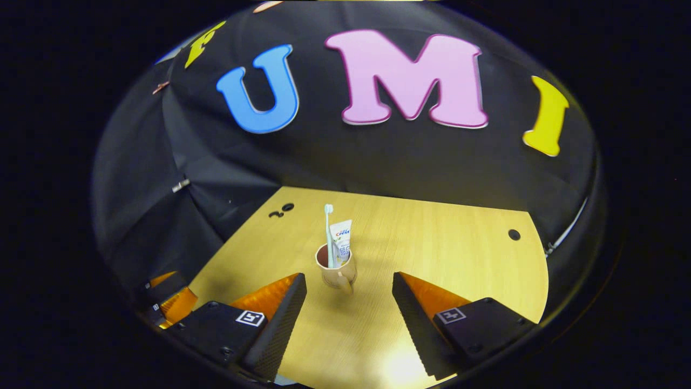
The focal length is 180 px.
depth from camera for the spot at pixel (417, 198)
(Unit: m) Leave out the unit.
0.575
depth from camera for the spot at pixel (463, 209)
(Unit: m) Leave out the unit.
0.511
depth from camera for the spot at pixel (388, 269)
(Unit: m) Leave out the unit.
0.396
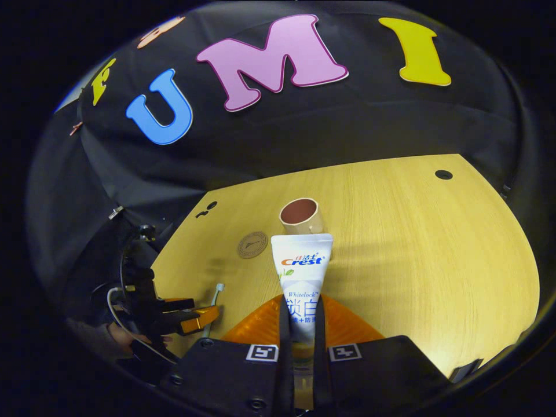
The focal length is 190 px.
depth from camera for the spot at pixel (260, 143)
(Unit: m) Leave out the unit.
0.583
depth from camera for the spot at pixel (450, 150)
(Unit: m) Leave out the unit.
0.392
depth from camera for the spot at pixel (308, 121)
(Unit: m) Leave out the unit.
0.483
